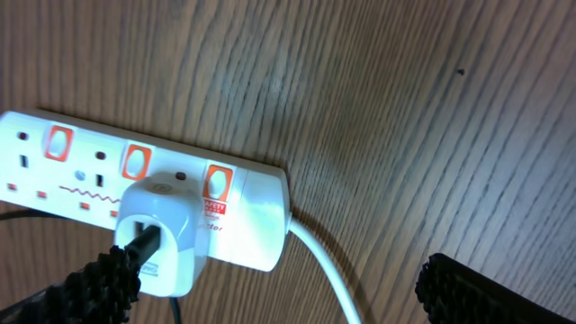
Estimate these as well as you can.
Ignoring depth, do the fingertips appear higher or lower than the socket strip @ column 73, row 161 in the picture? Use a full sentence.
In the picture, the fingertips appear lower than the socket strip @ column 73, row 161.
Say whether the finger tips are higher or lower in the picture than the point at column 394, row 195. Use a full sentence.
The finger tips are lower in the picture.
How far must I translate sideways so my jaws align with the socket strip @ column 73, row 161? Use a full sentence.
The sideways correction needed to align the end effector with the socket strip @ column 73, row 161 is 13.9 centimetres to the left.
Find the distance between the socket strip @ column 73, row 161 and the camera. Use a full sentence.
From the lens, the socket strip @ column 73, row 161 is about 18.9 centimetres away.
